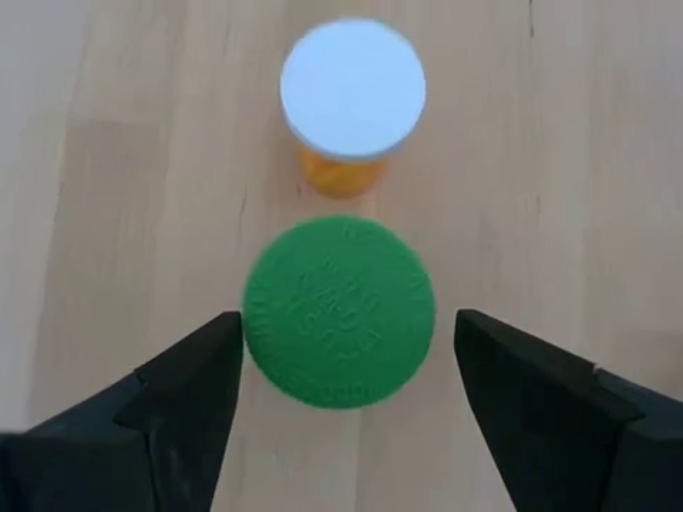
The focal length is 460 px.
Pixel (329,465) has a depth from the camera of 183 millimeters.
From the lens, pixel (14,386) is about 181 millimeters away.
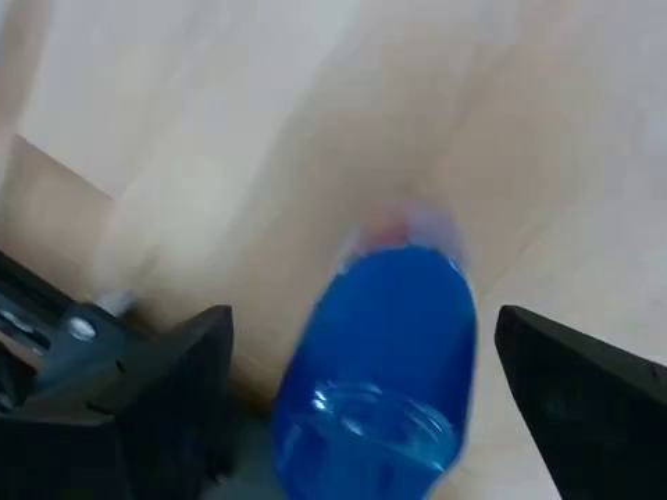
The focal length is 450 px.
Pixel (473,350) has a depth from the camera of 128 millimeters.
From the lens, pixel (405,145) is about 174 millimeters away.
